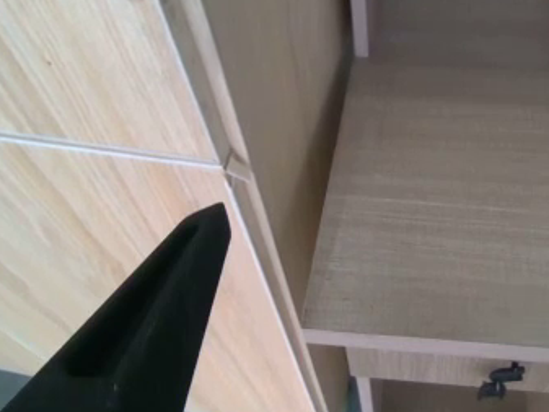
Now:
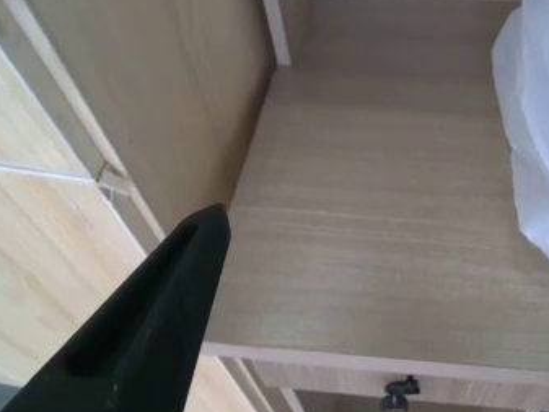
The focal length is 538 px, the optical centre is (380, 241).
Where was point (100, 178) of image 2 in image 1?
[227, 165]
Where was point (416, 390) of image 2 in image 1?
[519, 377]
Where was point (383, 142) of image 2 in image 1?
[469, 133]
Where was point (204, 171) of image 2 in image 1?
[296, 161]
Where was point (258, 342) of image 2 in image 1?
[361, 329]
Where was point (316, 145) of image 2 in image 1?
[403, 136]
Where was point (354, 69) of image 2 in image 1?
[431, 60]
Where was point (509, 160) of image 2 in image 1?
out of view
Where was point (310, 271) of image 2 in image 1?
[412, 259]
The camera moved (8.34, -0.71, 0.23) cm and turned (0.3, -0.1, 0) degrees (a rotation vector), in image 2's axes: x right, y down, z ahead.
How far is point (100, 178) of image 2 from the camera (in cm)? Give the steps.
Match in image 1: (227, 165)
Lens distortion: small
Corrected for the turn = (227, 165) rotated by (-0.3, 0.1, 0) degrees = (228, 168)
Shift in x = 228 - 100 = 128 px
Pixels from centre = 228 - 380 = -152 px
Depth = (focal length × move right - pixels from centre × move ahead) / shift = (538 × 8.34 - (-152) × 0.23) / 128 = (4486.92 - (-34.96)) / 128 = 4521.88 / 128 = 35.3 cm
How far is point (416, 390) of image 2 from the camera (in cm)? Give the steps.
Match in image 1: (519, 377)
Lens distortion: small
Corrected for the turn = (519, 377) rotated by (-0.3, 0.1, 0) degrees = (520, 380)
Shift in x = 520 - 416 = 104 px
Pixels from centre = 520 - 380 = 140 px
Depth = (focal length × move right - pixels from centre × move ahead) / shift = (538 × 8.34 - 140 × 0.23) / 104 = (4486.92 - 32.2) / 104 = 4454.72 / 104 = 42.8 cm
